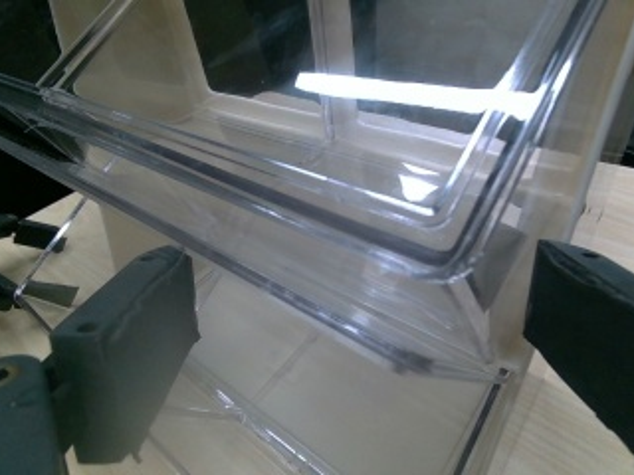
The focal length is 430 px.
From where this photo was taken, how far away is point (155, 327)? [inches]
3.2 in
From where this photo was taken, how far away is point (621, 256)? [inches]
12.6 in
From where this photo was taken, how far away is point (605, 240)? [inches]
13.2 in
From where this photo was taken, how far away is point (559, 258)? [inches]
3.5 in
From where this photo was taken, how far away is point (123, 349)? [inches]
2.8 in
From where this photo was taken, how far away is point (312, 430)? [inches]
9.9 in
